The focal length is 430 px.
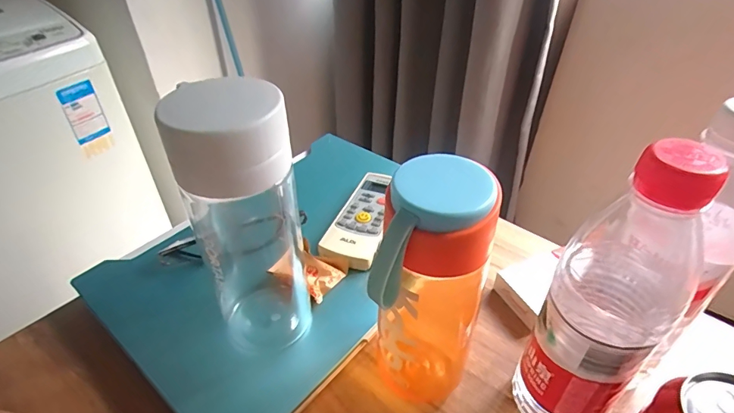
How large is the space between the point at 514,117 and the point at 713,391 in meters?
0.928

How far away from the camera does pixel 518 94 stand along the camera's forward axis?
1.046 m

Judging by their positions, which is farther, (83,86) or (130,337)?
(83,86)

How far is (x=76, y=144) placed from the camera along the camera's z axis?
80.0cm

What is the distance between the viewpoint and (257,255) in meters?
0.424

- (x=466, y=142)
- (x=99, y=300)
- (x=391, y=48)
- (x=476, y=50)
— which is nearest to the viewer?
(x=99, y=300)

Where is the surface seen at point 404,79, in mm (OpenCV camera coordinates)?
(113, -380, 1290)

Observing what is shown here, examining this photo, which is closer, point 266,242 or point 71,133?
point 266,242

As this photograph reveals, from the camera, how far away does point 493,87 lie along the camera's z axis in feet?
3.368

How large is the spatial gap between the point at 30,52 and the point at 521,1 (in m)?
0.930

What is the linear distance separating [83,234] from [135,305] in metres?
0.785

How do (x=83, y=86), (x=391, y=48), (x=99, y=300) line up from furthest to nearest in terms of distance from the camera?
(x=391, y=48) > (x=83, y=86) > (x=99, y=300)

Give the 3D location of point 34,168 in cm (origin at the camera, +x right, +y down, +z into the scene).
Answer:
(-63.3, -7.2, 79.6)

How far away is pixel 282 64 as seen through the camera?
127.9 centimetres

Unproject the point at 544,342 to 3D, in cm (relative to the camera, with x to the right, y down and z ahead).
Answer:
(11.0, 8.5, 26.8)

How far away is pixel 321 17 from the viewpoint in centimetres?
126.6

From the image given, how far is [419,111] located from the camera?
1.328 meters

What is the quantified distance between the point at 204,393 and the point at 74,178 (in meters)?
0.769

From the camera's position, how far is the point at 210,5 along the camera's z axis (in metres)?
1.001

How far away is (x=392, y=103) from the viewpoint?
1.374 metres

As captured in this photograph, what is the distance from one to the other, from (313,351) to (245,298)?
0.272 feet

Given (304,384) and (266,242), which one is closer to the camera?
(304,384)

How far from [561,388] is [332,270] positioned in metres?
0.204
